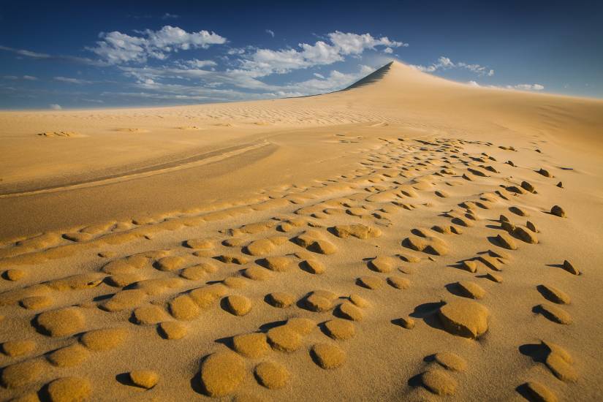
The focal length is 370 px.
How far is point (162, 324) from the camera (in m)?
0.958
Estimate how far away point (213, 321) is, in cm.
99.3
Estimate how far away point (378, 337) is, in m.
0.988
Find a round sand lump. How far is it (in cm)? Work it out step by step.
Position in the image: (464, 318)
Opposite edges: (438, 311), (487, 324)
Apparent size = √((487 - 438)² + (324 - 311)²) = 51 px
Actual size ≈ 14.0 cm
Distance from the camera = focal length × actual size / apparent size = 370 × 14.0 / 51 = 101.6 cm
